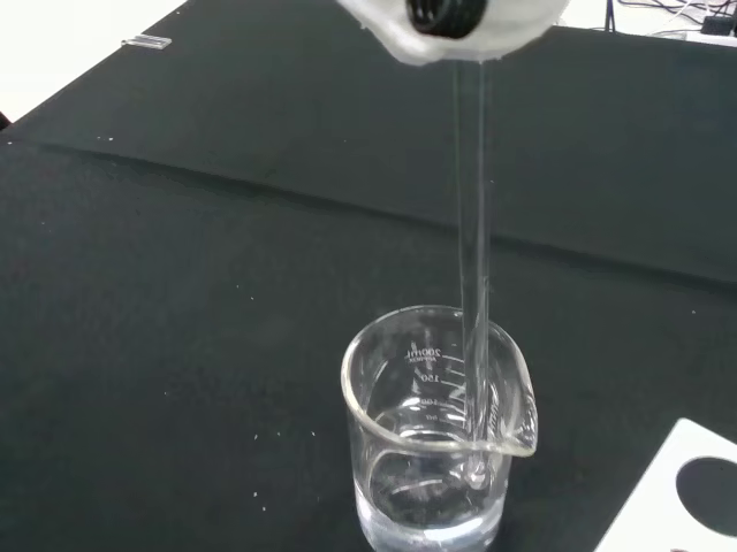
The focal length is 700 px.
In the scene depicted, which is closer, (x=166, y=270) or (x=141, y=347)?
(x=141, y=347)

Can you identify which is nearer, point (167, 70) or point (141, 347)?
point (141, 347)

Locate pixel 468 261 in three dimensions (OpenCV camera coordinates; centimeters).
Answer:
(5.8, -0.9, 42.5)

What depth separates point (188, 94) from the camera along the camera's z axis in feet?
1.993

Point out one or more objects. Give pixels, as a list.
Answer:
- thin glass rod [471, 206]
- small clear beaker [435, 430]

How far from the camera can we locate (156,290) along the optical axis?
42.9cm

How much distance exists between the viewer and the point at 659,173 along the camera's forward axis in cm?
49.8

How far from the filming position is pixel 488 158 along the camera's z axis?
20.48 inches

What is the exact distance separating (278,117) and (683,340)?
351 mm

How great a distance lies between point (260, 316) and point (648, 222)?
256 mm

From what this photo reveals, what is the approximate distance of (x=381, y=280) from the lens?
42.8 centimetres

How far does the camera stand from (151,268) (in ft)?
1.456

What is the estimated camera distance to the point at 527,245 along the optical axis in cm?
44.7

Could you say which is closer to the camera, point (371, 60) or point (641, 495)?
point (641, 495)

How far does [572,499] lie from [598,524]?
15 mm

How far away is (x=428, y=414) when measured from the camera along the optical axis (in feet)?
1.012

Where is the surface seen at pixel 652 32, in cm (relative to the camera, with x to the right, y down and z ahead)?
(92.1, -80.6, 233.3)

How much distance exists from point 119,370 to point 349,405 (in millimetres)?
188
